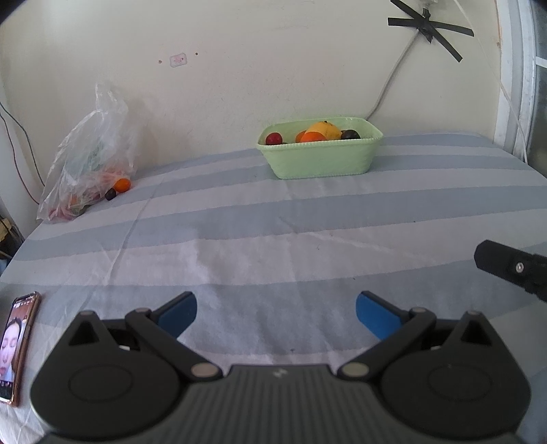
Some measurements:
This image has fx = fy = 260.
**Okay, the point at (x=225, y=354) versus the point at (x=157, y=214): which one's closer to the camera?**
the point at (x=225, y=354)

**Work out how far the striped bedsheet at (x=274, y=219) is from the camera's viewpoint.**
10.4 inches

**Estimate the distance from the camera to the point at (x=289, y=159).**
12.0 inches

